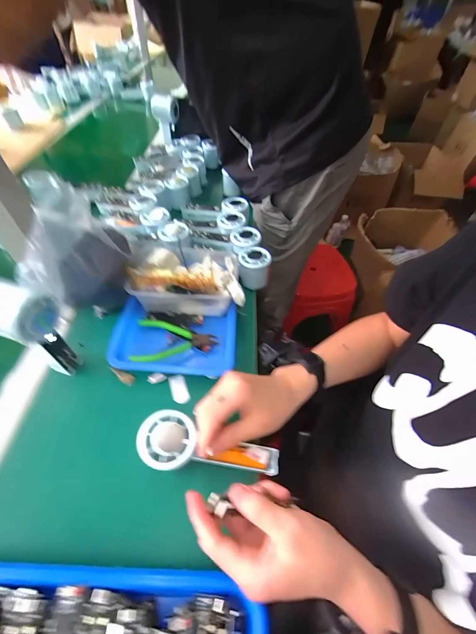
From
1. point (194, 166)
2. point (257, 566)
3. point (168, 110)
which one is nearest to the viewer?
point (257, 566)

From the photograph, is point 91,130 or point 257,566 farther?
point 91,130

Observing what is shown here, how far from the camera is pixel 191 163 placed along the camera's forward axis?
674 mm

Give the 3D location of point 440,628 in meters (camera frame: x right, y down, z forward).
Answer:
(0.175, 0.270, 0.228)

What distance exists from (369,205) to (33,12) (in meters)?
1.939

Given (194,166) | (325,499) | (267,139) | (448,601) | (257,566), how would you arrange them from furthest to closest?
(194,166), (267,139), (325,499), (448,601), (257,566)

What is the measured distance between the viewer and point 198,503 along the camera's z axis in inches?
9.17

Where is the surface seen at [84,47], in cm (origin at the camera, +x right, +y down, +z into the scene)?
(-105.4, -184.5, 180.6)

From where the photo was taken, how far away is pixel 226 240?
520mm

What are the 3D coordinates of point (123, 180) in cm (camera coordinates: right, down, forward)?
(-62.3, -74.8, 144.2)

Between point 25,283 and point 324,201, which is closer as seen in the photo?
point 25,283

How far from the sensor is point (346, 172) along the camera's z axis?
1.888 ft

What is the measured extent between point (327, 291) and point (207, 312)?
58.7 cm

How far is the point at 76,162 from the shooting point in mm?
1249

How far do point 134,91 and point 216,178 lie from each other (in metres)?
0.768

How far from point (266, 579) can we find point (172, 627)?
9.9cm

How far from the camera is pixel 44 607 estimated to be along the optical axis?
21.2cm

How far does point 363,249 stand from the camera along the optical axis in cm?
147.0

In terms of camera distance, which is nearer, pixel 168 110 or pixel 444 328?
pixel 444 328

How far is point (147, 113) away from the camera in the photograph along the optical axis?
1.213m

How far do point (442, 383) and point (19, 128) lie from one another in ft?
4.166

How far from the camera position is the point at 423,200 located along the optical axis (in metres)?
1.943

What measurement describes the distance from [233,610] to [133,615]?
83 mm
